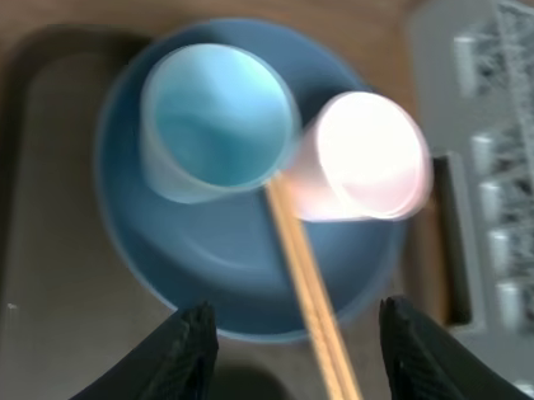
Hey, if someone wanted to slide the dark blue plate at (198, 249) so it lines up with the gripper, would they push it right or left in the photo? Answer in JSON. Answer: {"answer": "right"}
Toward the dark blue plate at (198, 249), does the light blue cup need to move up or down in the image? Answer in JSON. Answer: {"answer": "down"}
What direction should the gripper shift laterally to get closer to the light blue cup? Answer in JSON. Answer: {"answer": "left"}
